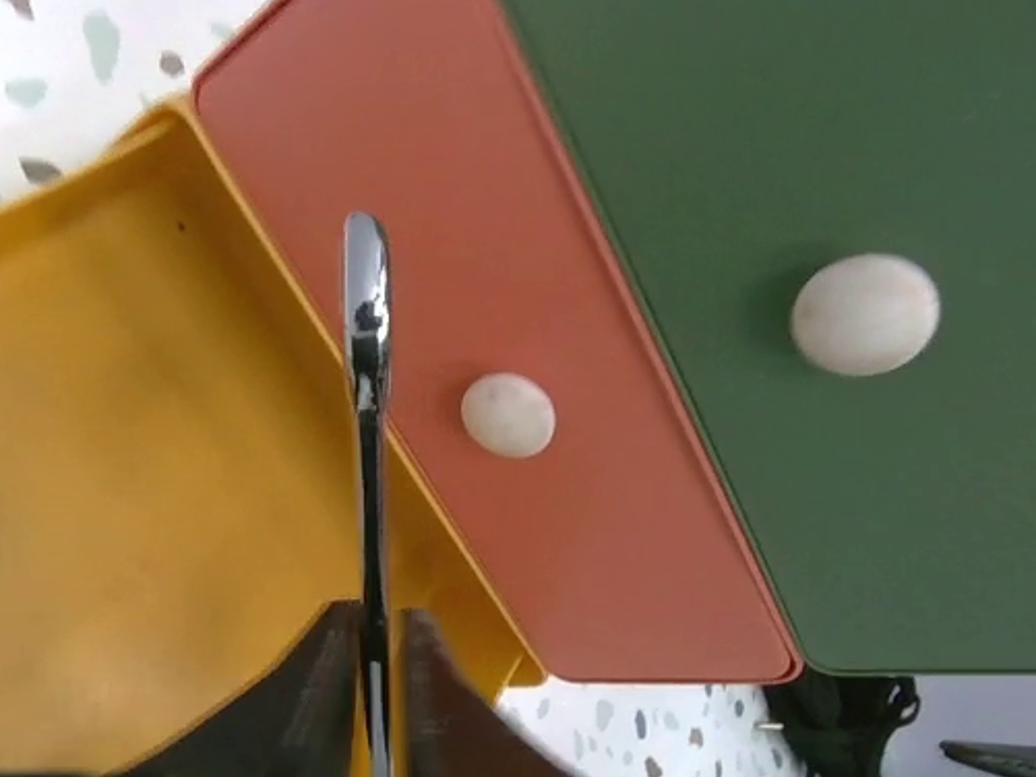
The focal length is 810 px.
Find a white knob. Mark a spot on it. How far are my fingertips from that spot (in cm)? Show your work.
Where the fingertips would meet: pixel (378, 619), depth ~ 14.8 cm
White knob: pixel (867, 313), depth ~ 13.1 cm
Forward = object depth - fingertip depth = 13.1 - 14.8 = -1.7 cm
Right of the fingertips ~ 8.1 cm
Down from the fingertips ~ -5.3 cm
Total distance = sqrt(forward**2 + right**2 + down**2) = sqrt((-1.7)**2 + 8.1**2 + (-5.3)**2) = 9.8 cm
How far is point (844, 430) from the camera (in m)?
0.151
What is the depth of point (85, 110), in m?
0.243
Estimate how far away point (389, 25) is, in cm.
14.2
